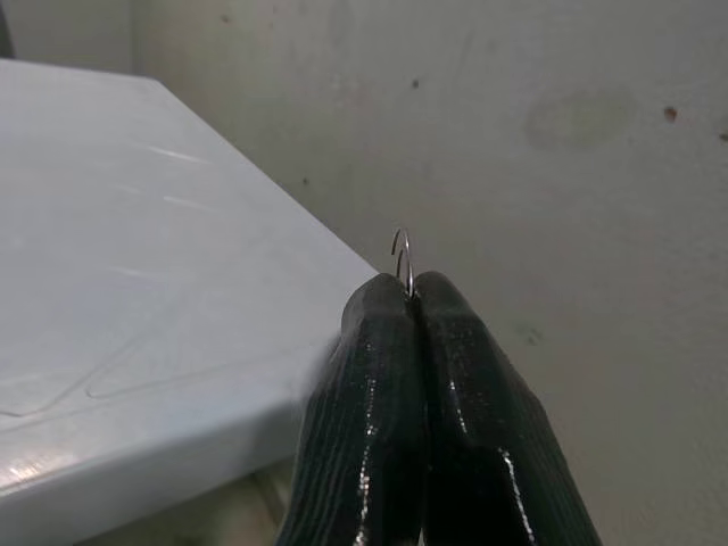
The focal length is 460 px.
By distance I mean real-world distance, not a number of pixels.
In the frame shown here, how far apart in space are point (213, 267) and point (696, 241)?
0.327 metres

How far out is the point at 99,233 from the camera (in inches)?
12.21

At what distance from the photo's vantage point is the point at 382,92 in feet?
1.831

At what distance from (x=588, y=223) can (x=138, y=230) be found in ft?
1.134

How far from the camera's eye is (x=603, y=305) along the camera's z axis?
37.0 centimetres

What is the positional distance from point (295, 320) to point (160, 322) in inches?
2.83

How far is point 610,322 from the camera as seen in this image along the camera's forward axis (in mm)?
368

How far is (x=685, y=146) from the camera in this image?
0.311m

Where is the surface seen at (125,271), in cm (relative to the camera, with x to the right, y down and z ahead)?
(-14.4, 0.3, 27.6)

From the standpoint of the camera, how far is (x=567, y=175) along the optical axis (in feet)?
1.250

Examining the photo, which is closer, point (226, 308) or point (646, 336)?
point (226, 308)

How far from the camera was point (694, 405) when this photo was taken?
0.328m

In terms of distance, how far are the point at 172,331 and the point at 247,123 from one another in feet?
2.262

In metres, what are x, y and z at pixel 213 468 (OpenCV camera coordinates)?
(-0.069, 0.093, 0.211)

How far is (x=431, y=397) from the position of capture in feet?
0.208

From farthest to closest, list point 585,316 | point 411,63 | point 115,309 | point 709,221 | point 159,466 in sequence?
point 411,63
point 585,316
point 709,221
point 115,309
point 159,466

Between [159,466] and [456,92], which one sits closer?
[159,466]

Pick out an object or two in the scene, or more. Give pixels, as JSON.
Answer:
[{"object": "thin wire hook", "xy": [400, 254]}]
